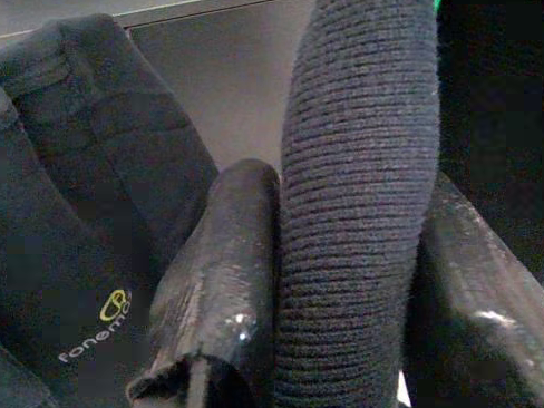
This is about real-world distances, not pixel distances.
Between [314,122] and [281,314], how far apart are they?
0.03 meters

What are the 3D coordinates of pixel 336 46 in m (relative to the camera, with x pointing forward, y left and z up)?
(0.060, -0.009, 0.021)

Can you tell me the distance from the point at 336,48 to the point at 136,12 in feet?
1.46

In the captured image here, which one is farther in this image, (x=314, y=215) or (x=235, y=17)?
(x=235, y=17)

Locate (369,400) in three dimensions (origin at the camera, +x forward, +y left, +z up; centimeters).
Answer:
(6.1, -1.3, -2.7)

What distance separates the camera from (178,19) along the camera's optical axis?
46.6 cm

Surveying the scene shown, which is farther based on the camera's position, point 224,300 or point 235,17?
point 235,17

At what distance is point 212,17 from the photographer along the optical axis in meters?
0.47

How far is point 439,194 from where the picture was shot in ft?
0.23

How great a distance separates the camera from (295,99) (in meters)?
0.06

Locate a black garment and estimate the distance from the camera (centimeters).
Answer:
[357, 212], 5.8 centimeters

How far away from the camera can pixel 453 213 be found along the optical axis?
6.5 cm

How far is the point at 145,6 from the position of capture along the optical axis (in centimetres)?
44.8

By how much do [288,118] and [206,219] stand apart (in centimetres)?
2.0

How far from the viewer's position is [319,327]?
2.32 inches

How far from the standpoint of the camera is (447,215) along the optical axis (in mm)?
65
